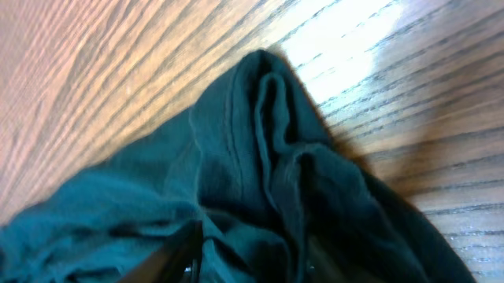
**Question:** If I'm the end effector, what's the offset to the dark garment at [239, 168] from my fingertips? Measure in m.
**Answer:** left by 0.004 metres, up by 0.021 metres, forward by 0.012 metres

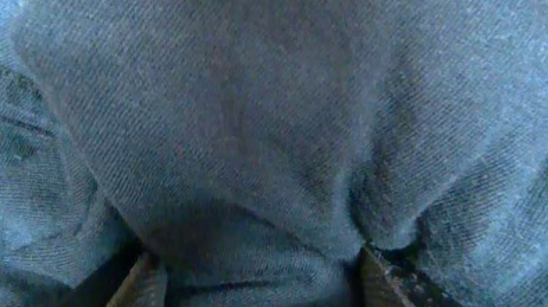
**Question:** If I'm the end effector, what's the offset to the dark garment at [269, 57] from my fingertips? Measure in m.
**Answer:** right by 0.001 metres, up by 0.045 metres, back by 0.000 metres

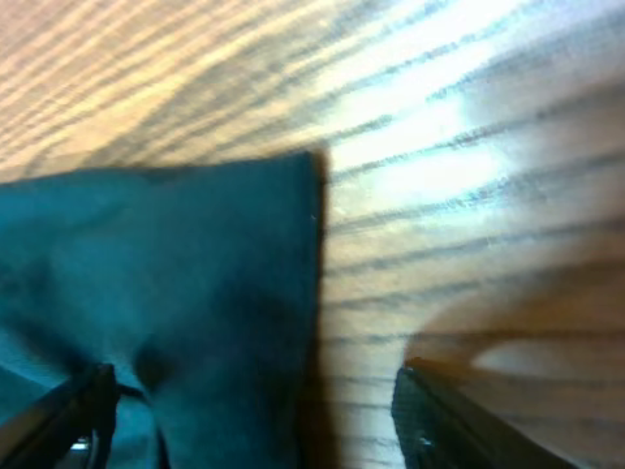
**Question:** If I'm the end effector, what's the offset to the dark garment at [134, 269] from my fingertips? Measure in m.
**Answer:** left by 0.035 metres, up by 0.009 metres, forward by 0.037 metres

